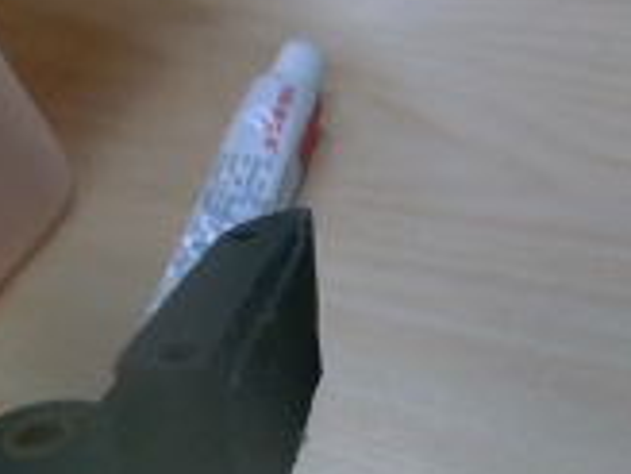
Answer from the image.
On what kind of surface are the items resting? A light wood-grain surface
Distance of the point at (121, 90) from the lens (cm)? ~29.7 cm.
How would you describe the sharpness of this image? The image is rather blurry and lacks fine detail.
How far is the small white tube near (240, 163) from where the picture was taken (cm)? ~23.3 cm.
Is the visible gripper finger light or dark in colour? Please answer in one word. Dark
